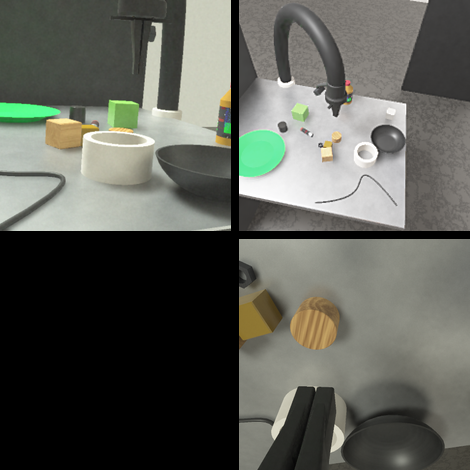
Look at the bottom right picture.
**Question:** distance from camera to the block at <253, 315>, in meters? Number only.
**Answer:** 0.187

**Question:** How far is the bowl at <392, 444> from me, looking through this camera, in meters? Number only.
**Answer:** 0.365

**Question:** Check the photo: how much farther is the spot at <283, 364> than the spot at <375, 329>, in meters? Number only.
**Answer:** 0.036

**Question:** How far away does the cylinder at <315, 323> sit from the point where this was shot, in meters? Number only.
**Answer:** 0.192

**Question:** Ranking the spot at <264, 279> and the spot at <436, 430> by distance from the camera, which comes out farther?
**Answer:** spot at <436, 430>

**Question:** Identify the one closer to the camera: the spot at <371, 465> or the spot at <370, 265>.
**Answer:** spot at <370, 265>

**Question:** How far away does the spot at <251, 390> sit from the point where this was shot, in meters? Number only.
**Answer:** 0.296

